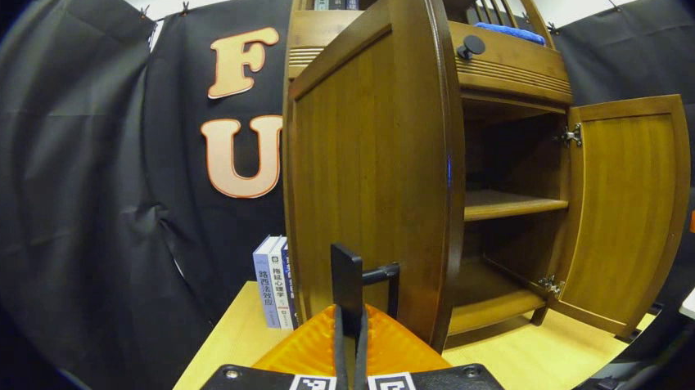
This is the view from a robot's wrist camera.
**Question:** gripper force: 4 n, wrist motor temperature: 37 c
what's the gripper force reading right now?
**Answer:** 4 n

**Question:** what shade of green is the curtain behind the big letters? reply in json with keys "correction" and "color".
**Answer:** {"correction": "the curtain isn't green", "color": "black"}

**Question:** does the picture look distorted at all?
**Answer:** yes, it has a wide fisheye look that makes straight edges bend.

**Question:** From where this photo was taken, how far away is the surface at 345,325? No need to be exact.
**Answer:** The depth is 12 centimeters.

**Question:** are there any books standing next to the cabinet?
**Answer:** yes, a few books are standing upright beside the cabinet on the left.

